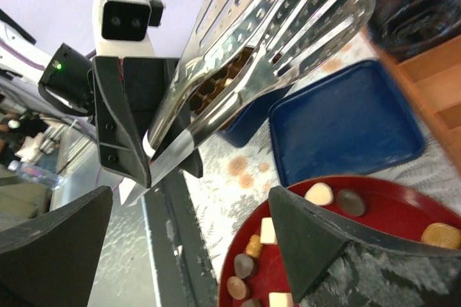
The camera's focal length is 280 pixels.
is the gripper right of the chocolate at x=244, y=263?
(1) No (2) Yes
(1) No

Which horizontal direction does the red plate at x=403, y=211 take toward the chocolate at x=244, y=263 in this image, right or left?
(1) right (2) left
(2) left

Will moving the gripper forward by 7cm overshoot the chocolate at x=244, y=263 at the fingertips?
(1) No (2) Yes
(2) Yes

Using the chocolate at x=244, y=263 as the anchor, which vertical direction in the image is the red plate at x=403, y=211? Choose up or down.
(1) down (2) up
(2) up

